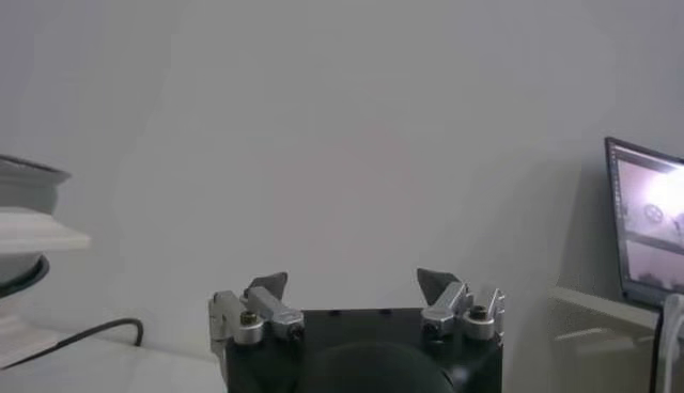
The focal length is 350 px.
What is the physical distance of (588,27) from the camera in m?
0.633

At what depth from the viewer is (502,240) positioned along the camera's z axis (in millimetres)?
587

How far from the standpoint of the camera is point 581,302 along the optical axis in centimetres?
49.7

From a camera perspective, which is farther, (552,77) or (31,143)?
(552,77)

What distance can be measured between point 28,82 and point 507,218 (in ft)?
2.435

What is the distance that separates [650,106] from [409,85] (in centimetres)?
48.0

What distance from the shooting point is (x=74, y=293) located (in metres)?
0.476

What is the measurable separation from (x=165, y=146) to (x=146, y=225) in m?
0.115

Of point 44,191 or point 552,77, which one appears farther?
point 552,77

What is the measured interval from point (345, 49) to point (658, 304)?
578 mm

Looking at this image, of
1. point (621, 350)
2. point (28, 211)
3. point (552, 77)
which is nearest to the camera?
point (28, 211)

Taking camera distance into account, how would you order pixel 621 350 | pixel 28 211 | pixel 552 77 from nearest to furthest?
pixel 28 211 → pixel 621 350 → pixel 552 77

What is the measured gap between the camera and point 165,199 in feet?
1.640

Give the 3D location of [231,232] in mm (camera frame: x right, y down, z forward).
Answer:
(-165, 43, 512)

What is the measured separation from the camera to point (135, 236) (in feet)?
1.609

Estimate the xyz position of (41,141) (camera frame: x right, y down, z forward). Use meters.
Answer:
(-0.421, -0.085, 0.484)

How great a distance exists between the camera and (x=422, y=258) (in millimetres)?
561

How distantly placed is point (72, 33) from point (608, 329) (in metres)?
0.837

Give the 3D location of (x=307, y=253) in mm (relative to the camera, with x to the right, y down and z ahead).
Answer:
(-56, 76, 530)

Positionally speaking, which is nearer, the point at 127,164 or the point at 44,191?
the point at 44,191

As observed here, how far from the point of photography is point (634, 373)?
1.524ft

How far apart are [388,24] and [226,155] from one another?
0.321 metres

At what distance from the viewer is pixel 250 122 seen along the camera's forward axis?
0.517 metres
